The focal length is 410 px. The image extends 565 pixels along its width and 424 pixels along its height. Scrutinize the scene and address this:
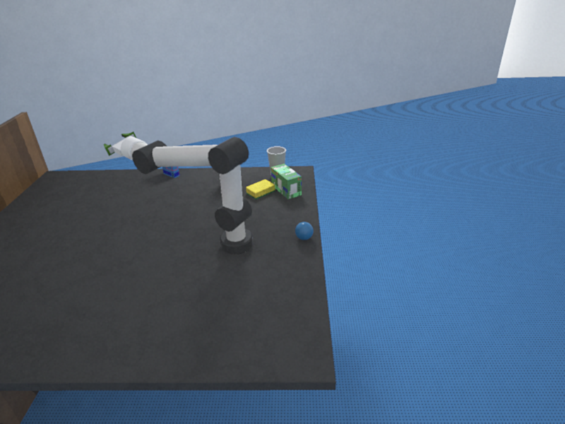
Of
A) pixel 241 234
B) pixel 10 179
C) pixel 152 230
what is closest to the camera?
pixel 241 234

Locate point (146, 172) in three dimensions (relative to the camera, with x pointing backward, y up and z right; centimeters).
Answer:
(-121.9, 11.7, -40.6)

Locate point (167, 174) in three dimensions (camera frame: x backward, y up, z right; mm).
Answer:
(-1710, 155, -484)

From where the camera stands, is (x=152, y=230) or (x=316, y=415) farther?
(x=316, y=415)

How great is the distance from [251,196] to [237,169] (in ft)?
1.375

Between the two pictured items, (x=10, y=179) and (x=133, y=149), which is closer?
(x=133, y=149)

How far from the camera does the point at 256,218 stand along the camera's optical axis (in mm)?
1410

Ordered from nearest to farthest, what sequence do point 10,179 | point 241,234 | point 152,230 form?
point 241,234 < point 152,230 < point 10,179

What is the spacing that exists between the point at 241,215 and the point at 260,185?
0.374m

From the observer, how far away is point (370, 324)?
1.958 m

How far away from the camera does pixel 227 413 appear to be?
159.5 centimetres

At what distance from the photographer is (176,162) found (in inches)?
45.99

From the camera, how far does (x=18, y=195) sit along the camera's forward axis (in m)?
1.598

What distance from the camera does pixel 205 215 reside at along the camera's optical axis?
1.435 meters

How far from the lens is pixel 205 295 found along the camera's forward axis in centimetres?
109.5

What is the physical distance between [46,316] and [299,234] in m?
0.722

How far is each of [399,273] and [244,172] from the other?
1.098 meters

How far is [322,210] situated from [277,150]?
4.073 feet

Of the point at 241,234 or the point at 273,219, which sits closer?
the point at 241,234

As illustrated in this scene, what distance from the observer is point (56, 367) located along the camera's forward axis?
91.2 cm

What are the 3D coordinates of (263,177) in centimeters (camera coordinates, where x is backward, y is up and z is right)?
(-166.5, 14.0, -7.6)

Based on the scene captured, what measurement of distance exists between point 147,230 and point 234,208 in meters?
0.373

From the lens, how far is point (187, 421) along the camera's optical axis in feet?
5.160
